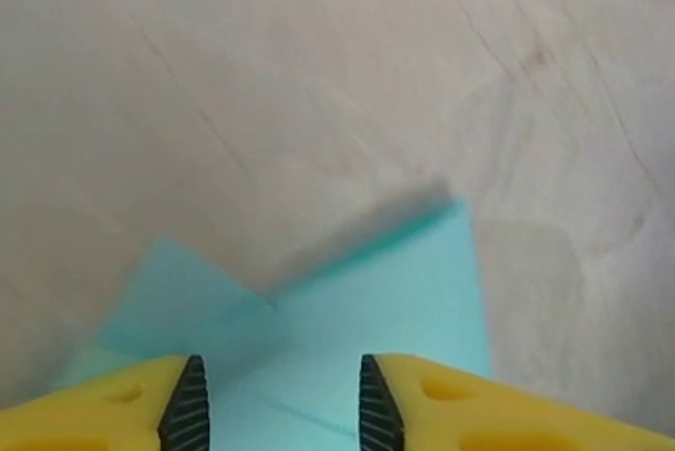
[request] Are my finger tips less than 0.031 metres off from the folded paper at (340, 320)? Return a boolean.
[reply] True
